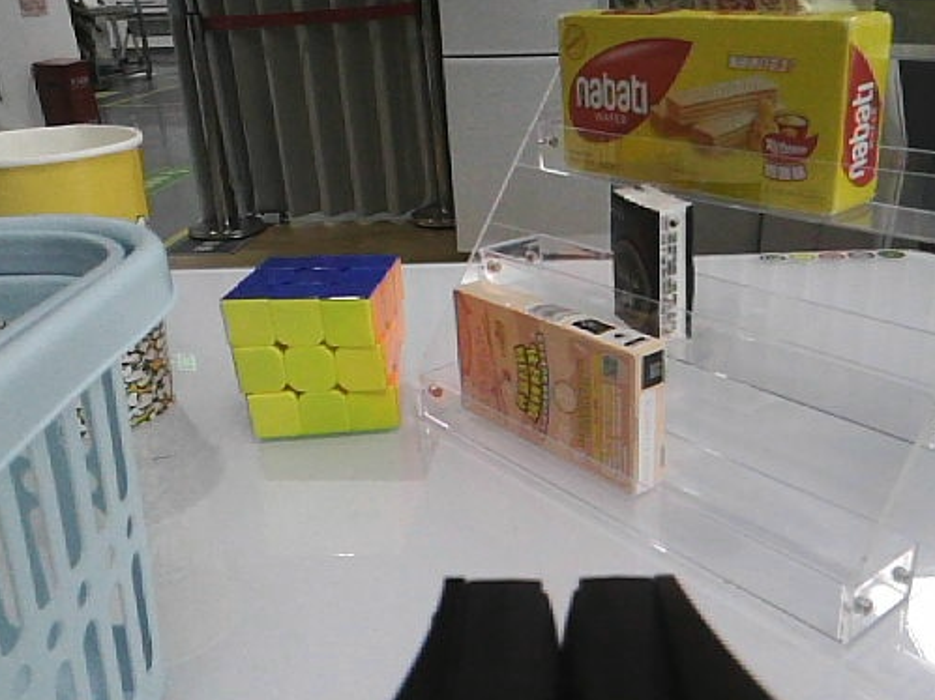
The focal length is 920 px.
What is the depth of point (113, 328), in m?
0.252
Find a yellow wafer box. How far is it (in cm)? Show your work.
Position in the image: (729, 103)
Endpoints: (724, 192), (726, 13)
Size in pixels = sqrt((726 - 724)^2 + (192 - 13)^2) = 179 px
Physical size: about 8.9 cm
Distance from the camera = focal length * physical size / size in pixels = 920 * 8.9 / 179 = 45.7 cm
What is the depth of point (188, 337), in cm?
74.0
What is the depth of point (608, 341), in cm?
47.2
